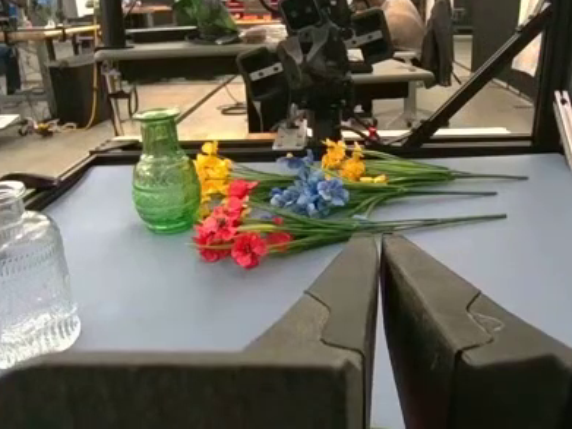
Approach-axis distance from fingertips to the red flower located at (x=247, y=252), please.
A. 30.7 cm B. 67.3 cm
A. 30.7 cm
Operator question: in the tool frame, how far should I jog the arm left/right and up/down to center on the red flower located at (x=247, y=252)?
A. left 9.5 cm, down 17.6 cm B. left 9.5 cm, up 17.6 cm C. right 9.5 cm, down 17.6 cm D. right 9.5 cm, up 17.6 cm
A. left 9.5 cm, down 17.6 cm
